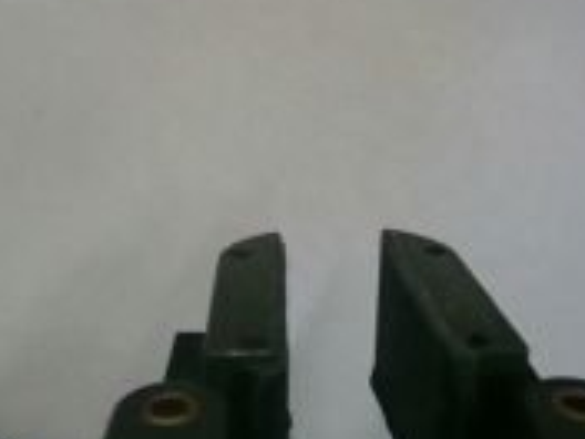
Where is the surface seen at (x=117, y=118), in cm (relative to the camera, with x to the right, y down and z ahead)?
(-3.8, -2.2, 15.7)

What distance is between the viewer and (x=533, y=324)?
0.158 m

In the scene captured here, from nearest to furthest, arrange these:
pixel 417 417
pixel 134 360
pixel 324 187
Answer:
pixel 417 417
pixel 134 360
pixel 324 187

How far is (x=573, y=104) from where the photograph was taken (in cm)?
19.1

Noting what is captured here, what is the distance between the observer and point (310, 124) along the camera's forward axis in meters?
0.168

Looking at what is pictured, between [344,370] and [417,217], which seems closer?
[344,370]

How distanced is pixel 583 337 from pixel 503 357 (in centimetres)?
9.6

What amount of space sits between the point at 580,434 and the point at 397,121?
0.118 meters

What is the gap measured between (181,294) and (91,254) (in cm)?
1.9

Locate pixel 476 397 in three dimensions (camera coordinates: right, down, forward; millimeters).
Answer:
(19, 18, 73)

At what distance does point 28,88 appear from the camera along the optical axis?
156mm

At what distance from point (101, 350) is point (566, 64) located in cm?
14.3

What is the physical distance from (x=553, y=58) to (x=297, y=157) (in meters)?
0.083

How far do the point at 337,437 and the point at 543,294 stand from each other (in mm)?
59

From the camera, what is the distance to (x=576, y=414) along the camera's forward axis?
0.070 meters

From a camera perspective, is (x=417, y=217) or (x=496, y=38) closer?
(x=417, y=217)

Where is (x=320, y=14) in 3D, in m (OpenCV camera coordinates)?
(0.007, -0.052, 0.185)

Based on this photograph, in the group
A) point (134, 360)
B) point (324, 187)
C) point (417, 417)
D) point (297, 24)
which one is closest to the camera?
point (417, 417)

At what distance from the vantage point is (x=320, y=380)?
0.462 ft

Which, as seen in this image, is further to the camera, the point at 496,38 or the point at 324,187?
the point at 496,38

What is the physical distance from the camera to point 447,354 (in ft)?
0.248

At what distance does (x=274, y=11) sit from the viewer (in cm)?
18.2

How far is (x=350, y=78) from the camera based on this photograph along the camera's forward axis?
0.583 ft
